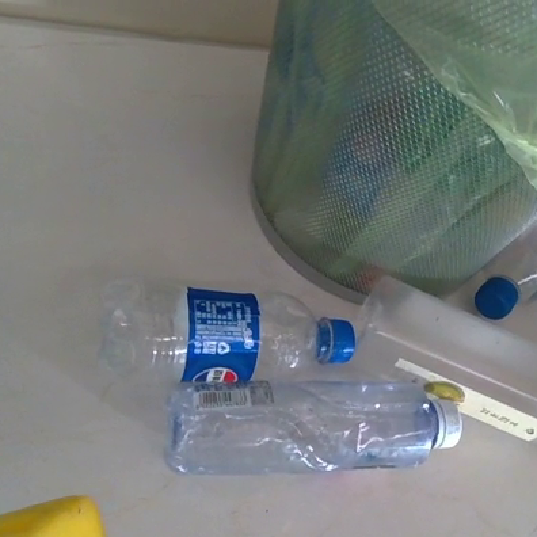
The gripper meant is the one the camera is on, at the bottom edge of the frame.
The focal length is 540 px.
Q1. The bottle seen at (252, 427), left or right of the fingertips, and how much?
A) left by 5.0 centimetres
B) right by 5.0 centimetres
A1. A

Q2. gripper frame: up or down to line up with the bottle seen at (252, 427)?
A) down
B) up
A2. A

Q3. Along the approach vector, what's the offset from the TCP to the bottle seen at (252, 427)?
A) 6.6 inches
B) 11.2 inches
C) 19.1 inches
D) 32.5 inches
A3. A

